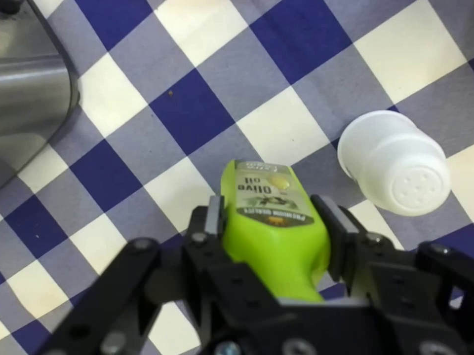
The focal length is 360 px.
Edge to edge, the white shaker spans 3.9 cm.
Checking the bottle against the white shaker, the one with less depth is the bottle.
